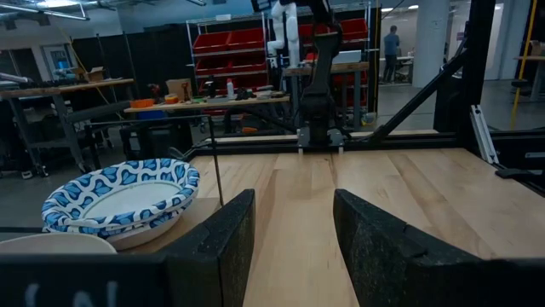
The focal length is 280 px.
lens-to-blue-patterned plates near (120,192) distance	42 centimeters.
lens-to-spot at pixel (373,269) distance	8 centimeters.
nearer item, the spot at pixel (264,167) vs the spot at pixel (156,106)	The spot at pixel (264,167).
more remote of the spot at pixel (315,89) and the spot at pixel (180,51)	The spot at pixel (180,51).
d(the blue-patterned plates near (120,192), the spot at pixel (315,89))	52 centimeters.
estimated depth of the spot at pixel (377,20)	324 centimeters.
